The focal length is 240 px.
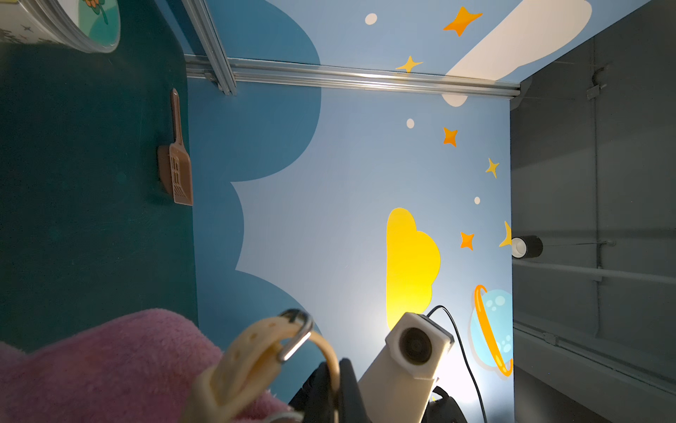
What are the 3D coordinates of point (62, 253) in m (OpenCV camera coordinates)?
(-0.262, 0.021, 0.227)

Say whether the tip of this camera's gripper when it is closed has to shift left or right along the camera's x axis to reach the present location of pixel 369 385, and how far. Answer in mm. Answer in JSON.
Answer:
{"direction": "right", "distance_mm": 27}

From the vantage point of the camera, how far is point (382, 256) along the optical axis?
26.12 inches

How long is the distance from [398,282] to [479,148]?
453mm

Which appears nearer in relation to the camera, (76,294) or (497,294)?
(76,294)

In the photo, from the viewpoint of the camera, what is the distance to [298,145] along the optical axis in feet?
2.008

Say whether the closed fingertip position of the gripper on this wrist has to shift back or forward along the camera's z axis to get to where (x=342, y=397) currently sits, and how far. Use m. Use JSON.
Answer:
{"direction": "back", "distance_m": 0.021}

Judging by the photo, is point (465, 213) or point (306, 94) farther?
point (465, 213)

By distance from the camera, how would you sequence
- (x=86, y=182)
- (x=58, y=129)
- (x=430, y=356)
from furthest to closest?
(x=86, y=182)
(x=58, y=129)
(x=430, y=356)

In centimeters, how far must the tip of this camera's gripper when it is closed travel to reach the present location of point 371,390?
10.1

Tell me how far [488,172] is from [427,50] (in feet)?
1.239

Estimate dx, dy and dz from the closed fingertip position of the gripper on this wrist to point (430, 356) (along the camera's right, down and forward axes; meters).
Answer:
(0.065, 0.029, 0.064)

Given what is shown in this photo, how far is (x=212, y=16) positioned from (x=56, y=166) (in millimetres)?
397

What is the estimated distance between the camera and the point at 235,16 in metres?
0.457

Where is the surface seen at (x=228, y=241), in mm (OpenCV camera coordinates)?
(-261, 28, 587)

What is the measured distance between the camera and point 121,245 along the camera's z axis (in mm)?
308

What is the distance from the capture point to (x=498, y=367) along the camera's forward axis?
747 millimetres

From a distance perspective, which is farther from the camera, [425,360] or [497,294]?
[497,294]

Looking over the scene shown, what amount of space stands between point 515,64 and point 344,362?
845 millimetres

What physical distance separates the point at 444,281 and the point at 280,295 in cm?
47.4

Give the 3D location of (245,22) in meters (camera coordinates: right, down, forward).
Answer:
(-0.177, -0.388, 0.473)

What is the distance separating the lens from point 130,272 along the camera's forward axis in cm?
32.2

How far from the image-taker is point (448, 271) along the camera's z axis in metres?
0.704

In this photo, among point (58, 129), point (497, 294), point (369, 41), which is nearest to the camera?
point (58, 129)

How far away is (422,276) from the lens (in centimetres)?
68.8

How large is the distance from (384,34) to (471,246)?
0.577 metres

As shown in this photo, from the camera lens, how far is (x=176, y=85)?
47.1cm
